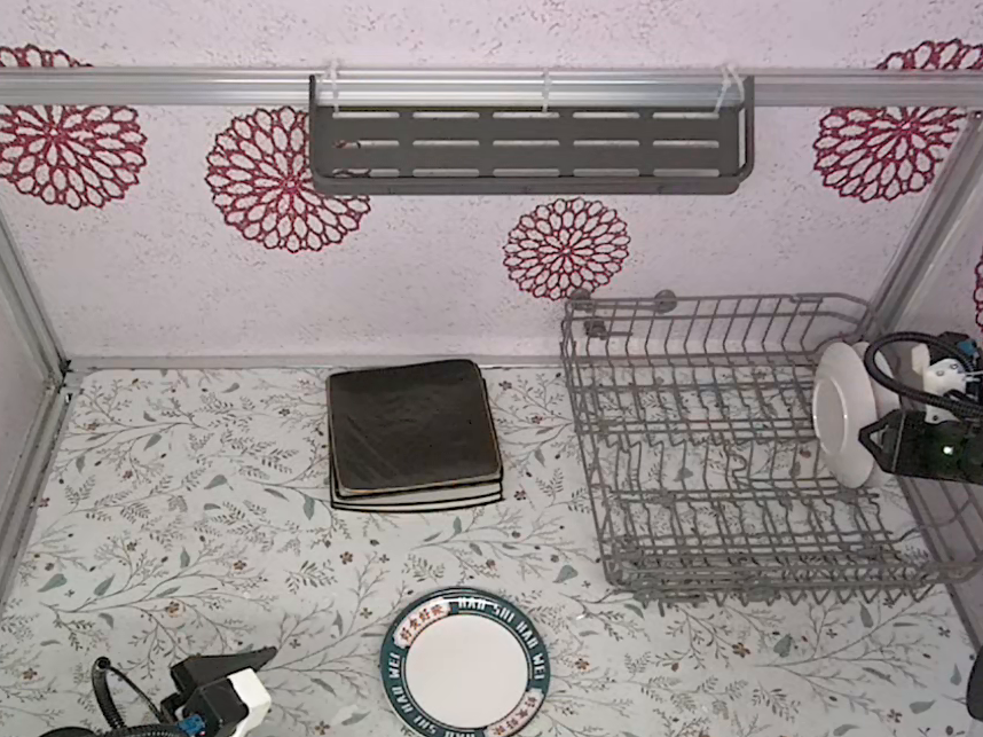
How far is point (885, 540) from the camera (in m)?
1.038
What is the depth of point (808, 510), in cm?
106.9
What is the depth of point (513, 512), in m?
1.072
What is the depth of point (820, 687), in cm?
92.5
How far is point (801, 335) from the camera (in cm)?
125.4
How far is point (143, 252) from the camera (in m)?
1.137
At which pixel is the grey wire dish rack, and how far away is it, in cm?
(697, 417), 118.0 cm
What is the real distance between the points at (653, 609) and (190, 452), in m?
0.622
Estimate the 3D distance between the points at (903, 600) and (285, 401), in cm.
81.2
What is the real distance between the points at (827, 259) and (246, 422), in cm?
82.2
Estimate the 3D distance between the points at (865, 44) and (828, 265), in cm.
30.9
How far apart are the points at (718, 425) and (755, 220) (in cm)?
27.4
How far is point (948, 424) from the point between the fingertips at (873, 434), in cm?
11.8
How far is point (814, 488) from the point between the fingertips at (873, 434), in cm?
15.8
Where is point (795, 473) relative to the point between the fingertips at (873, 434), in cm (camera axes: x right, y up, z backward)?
-1.9, -4.9, -15.5
